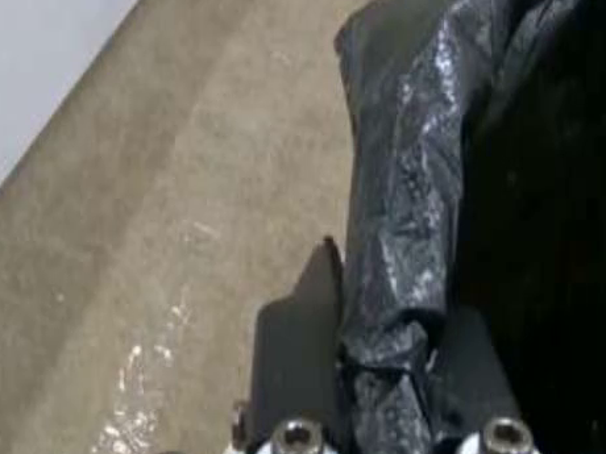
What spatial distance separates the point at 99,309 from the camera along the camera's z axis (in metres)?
0.67

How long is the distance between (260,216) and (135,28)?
33.4 centimetres

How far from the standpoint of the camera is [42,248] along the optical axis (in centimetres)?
70.1

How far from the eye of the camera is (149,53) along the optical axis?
3.028ft

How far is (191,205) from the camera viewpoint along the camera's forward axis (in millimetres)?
769

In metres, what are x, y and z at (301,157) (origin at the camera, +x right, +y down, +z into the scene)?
(-0.001, -0.067, 0.845)

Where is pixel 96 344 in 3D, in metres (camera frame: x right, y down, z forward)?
(-0.207, 0.089, 0.643)

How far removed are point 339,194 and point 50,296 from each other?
0.35m

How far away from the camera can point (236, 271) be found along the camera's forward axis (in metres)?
0.72

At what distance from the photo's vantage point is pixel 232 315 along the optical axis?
686 mm

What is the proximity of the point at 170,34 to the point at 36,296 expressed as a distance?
1.326ft

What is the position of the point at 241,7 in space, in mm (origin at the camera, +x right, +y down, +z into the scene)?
(-94, -255, 1025)

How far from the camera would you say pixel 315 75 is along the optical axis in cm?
95.1

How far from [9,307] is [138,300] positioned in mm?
129

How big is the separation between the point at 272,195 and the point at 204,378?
0.22m

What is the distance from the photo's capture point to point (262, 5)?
3.391ft

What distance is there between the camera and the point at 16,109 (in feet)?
2.35

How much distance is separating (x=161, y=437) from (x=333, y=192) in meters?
0.33
